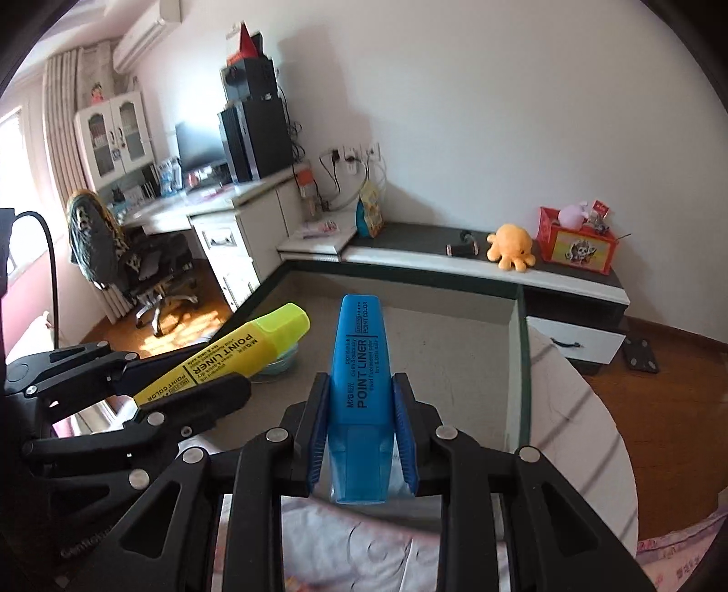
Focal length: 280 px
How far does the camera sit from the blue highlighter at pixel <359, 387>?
Depth: 10.7 centimeters.
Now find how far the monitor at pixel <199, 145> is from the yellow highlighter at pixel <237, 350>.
About 165.8 centimeters, straight-line.
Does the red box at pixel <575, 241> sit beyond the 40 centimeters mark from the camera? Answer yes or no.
yes
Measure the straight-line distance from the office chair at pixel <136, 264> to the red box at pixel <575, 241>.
Just about 221.1 centimeters.
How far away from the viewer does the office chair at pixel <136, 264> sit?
It's about 127.6 centimeters away.
